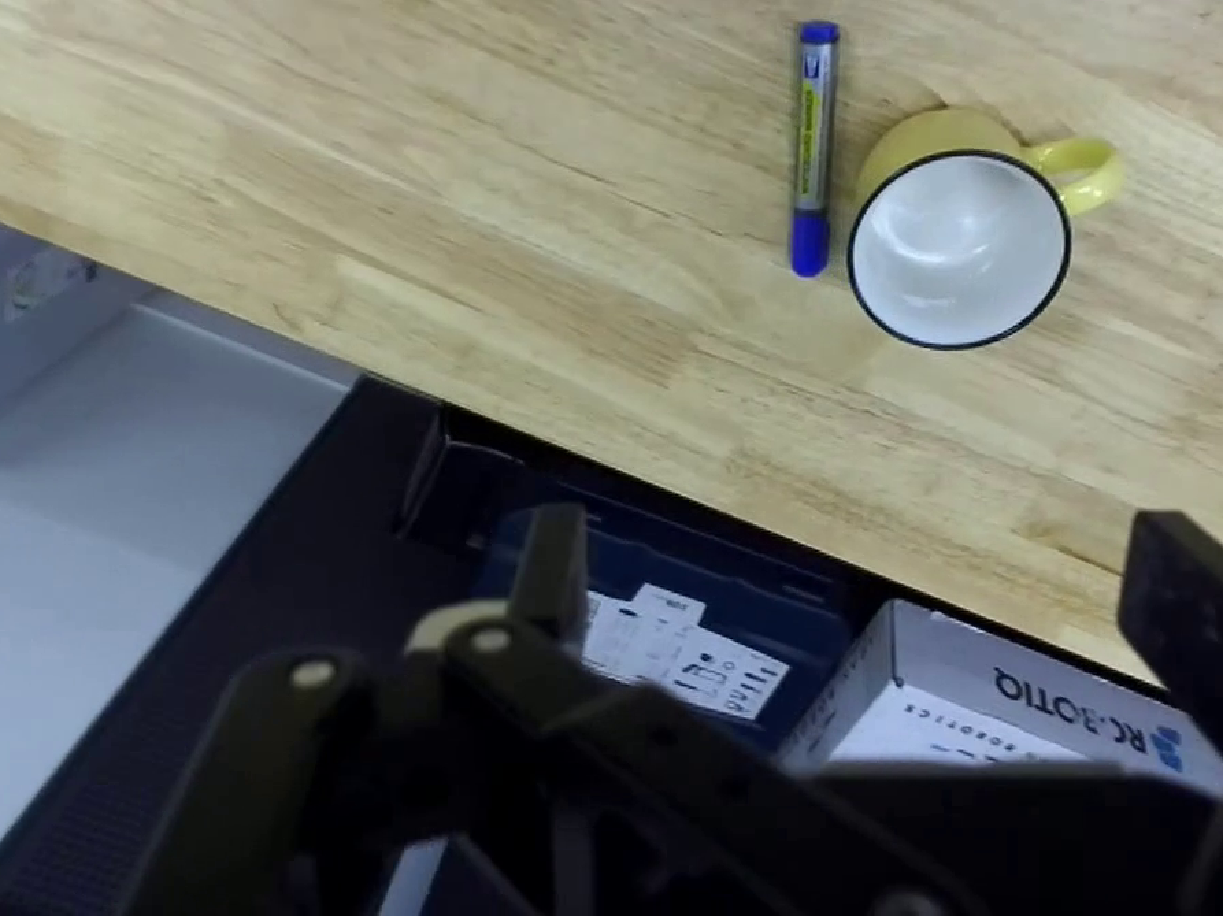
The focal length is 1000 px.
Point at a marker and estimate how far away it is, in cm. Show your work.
Location: (812, 136)
Edges: (806, 277), (818, 21)
Apparent size = sqrt((818 - 806)^2 + (277 - 21)^2) = 256 px
Actual size: about 12.7 cm
Depth = focal length * actual size / apparent size = 1000 * 12.7 / 256 = 49.6 cm
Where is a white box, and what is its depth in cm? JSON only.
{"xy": [1023, 697], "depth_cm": 103.3}
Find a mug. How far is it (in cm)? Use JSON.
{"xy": [959, 252], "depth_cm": 49.0}
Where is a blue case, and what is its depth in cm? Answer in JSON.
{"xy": [804, 644], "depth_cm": 113.1}
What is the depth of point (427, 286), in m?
0.59
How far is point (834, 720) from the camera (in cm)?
109.3
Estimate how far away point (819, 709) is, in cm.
115.6
